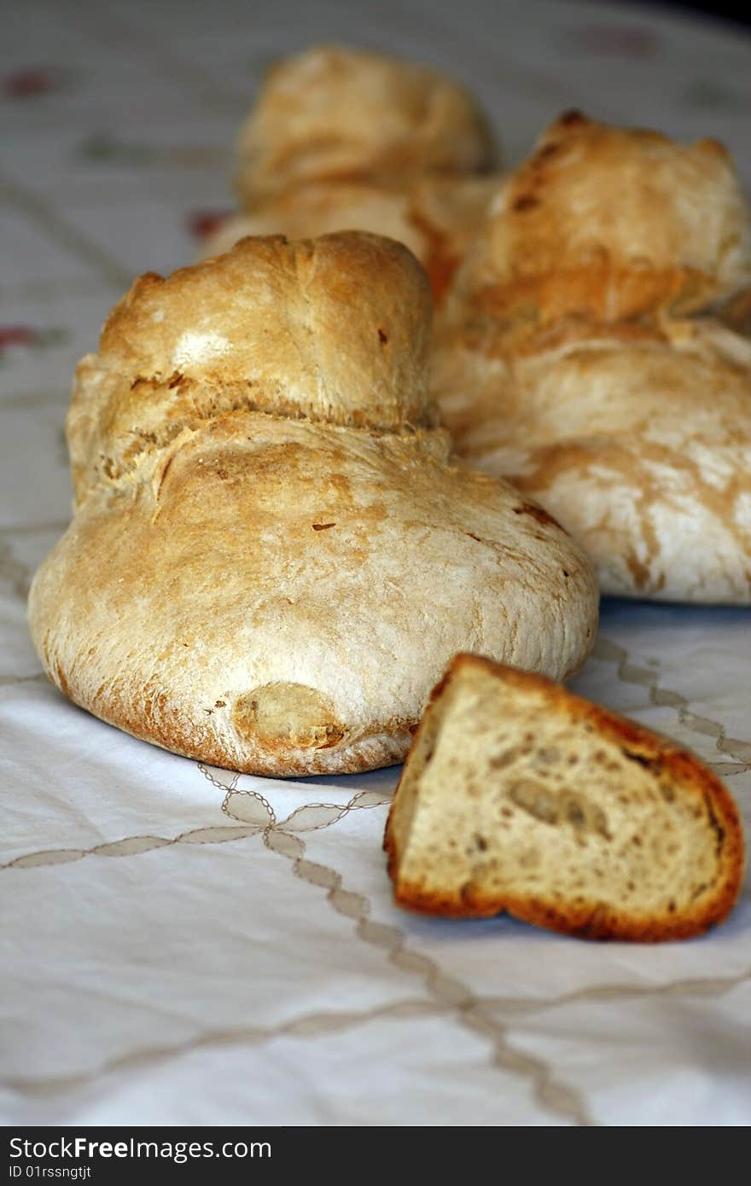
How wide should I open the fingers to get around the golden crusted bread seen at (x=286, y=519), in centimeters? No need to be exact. 19 cm.
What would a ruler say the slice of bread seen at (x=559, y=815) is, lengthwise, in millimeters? 112 mm.
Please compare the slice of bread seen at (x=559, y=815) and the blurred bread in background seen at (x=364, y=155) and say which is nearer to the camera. The slice of bread.
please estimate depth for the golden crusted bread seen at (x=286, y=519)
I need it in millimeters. 849 mm.
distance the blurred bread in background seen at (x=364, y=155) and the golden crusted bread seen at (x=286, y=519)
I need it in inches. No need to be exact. 21 in.
